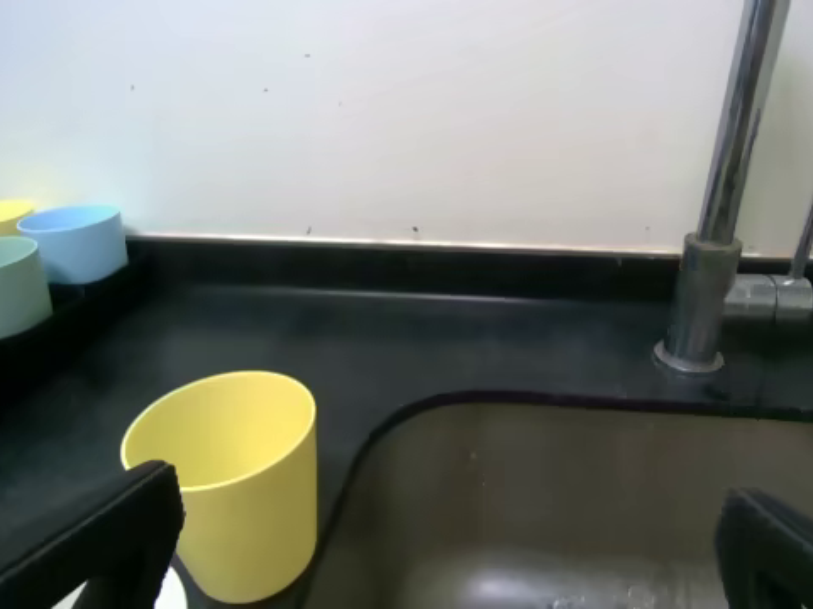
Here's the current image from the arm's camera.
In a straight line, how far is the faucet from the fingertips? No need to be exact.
Right now, the faucet is 33 cm from the gripper tips.
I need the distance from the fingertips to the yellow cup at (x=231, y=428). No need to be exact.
The separation between the fingertips and the yellow cup at (x=231, y=428) measures 20 cm.
